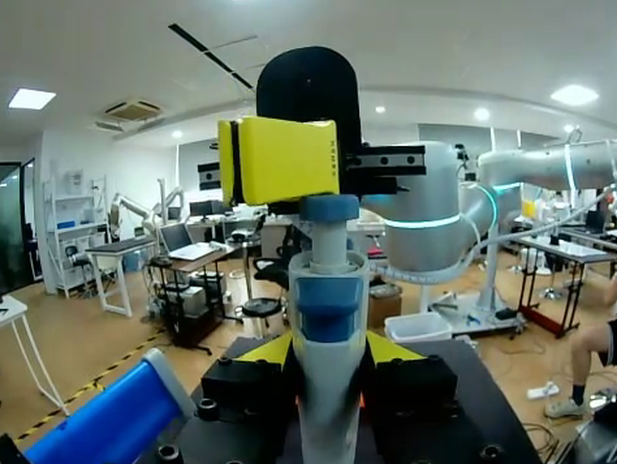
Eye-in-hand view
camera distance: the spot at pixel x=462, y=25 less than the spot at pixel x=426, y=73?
yes
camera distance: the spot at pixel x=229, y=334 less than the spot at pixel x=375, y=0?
no
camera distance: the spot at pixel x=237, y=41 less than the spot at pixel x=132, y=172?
yes
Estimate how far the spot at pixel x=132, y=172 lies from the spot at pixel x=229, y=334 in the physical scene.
4.34 m
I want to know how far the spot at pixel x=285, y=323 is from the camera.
2.45 m
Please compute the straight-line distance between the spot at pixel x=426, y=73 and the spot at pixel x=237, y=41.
2.21 m
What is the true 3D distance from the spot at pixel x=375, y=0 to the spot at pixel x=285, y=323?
2.82 m
